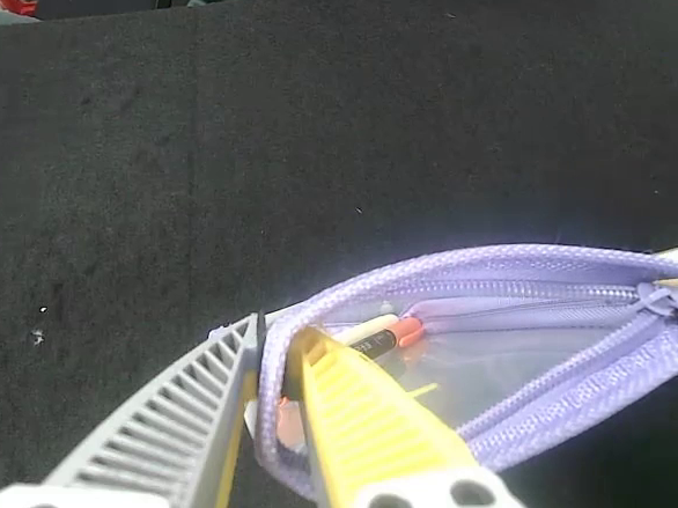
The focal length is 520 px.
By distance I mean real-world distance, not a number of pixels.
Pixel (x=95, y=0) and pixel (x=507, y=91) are 397 mm apart.
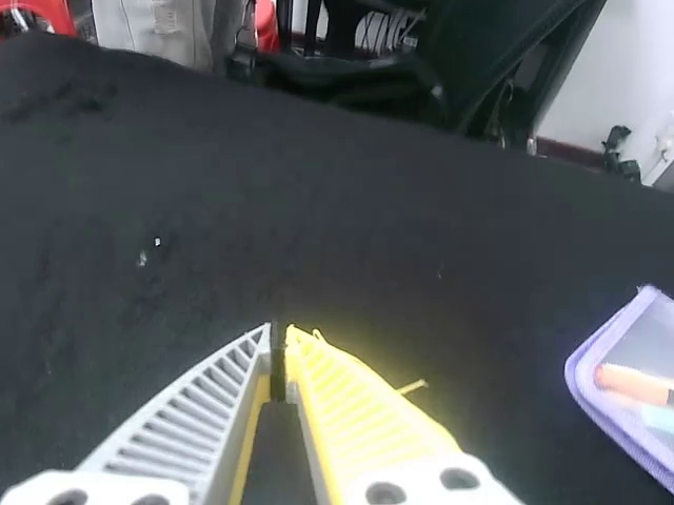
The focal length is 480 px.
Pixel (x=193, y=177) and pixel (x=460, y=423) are 298 mm apart.
